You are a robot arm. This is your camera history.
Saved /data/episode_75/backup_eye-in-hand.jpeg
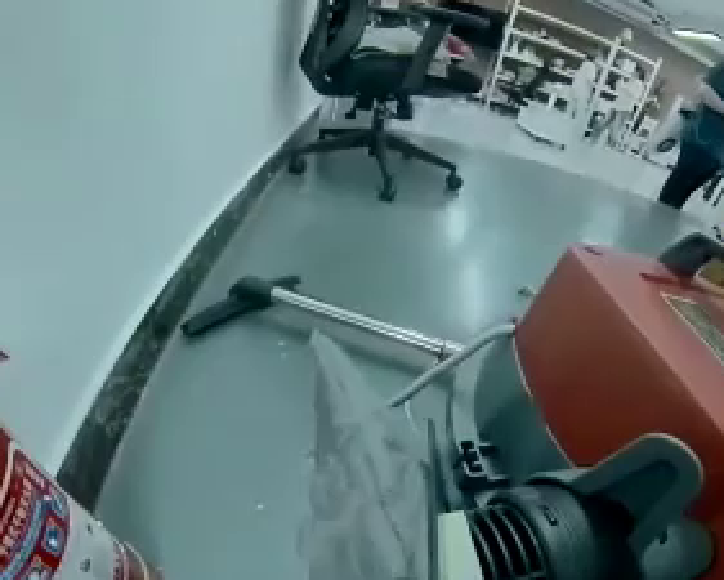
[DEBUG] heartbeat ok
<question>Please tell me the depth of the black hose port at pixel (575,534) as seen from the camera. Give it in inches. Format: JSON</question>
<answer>{"answer_in": 3.9}</answer>
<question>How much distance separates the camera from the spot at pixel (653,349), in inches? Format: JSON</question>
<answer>{"answer_in": 4.8}</answer>
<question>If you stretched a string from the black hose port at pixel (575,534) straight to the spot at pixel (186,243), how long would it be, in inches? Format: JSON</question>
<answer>{"answer_in": 32.9}</answer>
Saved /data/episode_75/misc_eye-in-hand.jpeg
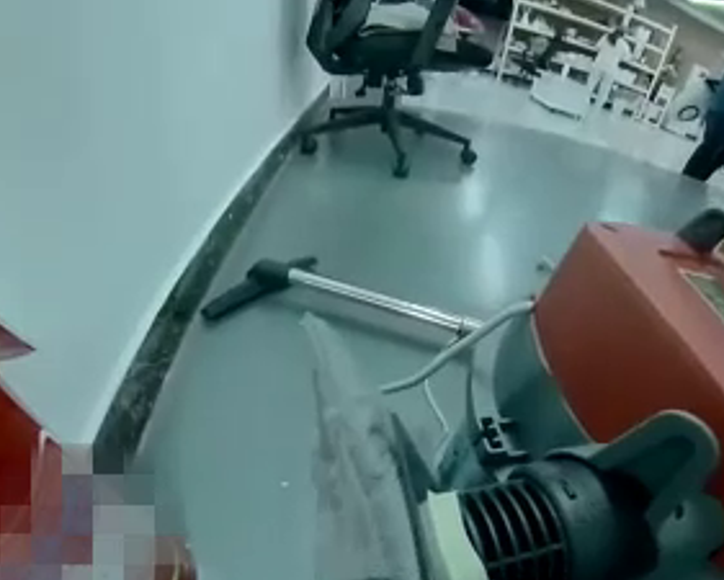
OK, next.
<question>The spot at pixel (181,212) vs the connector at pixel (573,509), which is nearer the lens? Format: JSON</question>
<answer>{"answer": "connector at pixel (573,509)"}</answer>
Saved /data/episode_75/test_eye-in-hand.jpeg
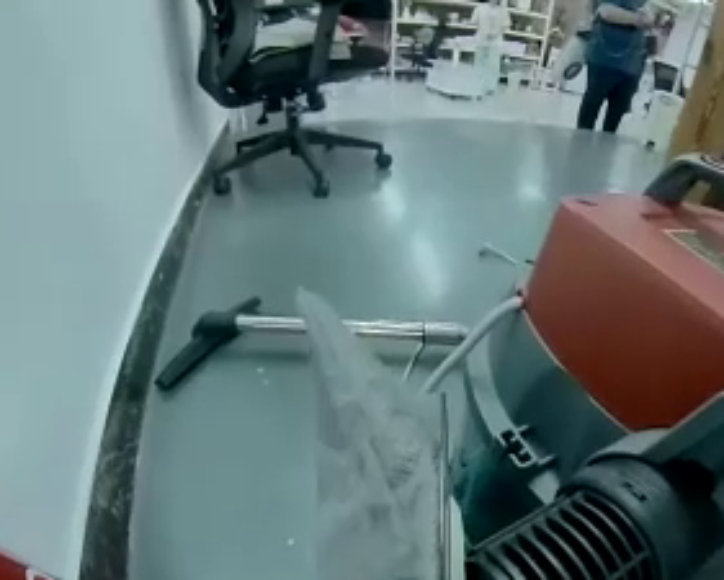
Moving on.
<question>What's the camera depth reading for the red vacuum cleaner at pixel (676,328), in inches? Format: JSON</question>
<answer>{"answer_in": 4.6}</answer>
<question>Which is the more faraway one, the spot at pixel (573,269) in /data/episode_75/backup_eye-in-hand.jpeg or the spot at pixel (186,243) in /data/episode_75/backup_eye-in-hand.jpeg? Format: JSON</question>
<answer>{"answer": "spot at pixel (186,243) in /data/episode_75/backup_eye-in-hand.jpeg"}</answer>
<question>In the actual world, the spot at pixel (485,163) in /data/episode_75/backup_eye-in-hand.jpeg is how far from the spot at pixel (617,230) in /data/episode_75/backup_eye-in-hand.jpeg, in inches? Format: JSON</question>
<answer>{"answer_in": 31.1}</answer>
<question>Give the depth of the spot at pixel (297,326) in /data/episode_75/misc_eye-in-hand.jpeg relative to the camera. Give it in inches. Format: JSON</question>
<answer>{"answer_in": 29.0}</answer>
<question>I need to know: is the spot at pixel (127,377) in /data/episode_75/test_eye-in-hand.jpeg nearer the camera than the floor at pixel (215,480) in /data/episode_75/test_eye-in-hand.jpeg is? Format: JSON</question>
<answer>{"answer": false}</answer>
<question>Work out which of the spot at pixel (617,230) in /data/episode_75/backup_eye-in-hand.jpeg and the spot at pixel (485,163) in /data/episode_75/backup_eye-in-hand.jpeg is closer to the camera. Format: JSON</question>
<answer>{"answer": "spot at pixel (617,230) in /data/episode_75/backup_eye-in-hand.jpeg"}</answer>
